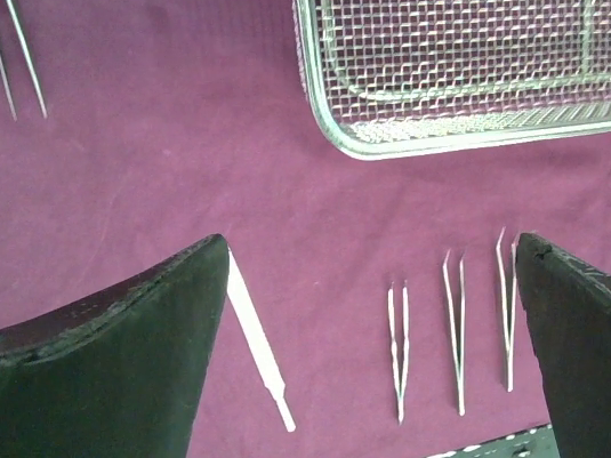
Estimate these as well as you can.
Checking alignment with the tweezers at (x=457, y=335): does the arm go left or right? Tell me briefly.
Relative to the gripper, the tweezers at (x=457, y=335) is on the right.

Tell me how much farther the gripper must advance to line up with the tweezers at (x=457, y=335). Tell me briefly.
The tweezers at (x=457, y=335) lies ahead of the gripper tips, along the gripper axis, by 4.4cm.

